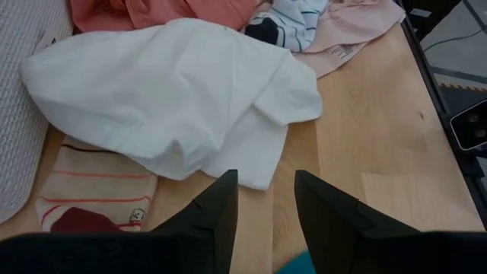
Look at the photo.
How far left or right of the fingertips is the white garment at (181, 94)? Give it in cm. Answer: left by 5.8 cm
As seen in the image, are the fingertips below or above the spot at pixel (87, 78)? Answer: below
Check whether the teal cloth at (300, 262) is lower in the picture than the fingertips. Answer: yes
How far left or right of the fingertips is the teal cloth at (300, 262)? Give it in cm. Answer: right by 2.9 cm
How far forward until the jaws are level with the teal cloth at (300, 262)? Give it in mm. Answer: 40 mm
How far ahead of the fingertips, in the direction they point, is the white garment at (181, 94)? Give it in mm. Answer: 85 mm
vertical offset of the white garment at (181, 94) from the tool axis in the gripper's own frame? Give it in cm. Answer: up by 2.4 cm
